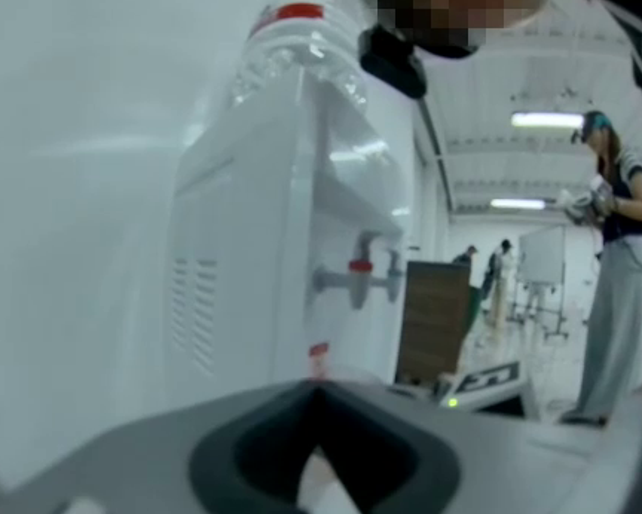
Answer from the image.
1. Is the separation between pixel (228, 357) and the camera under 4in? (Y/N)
N
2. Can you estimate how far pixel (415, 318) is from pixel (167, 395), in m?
0.963
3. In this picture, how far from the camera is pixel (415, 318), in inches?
37.9
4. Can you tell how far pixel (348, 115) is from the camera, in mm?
209
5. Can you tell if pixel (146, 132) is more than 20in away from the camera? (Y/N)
N
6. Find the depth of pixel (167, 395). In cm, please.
31.3
